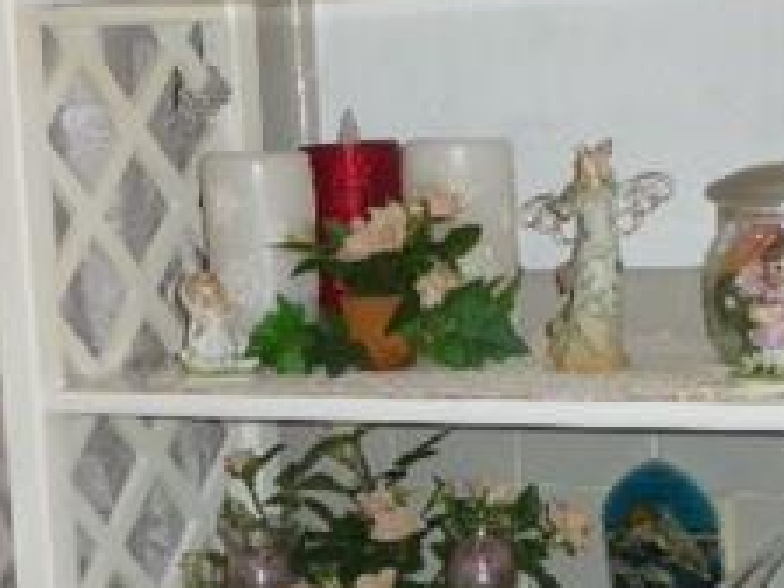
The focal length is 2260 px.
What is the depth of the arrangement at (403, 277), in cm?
155.2
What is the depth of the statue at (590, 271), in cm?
148.9
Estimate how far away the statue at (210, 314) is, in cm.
157.4
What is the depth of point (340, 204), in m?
1.617
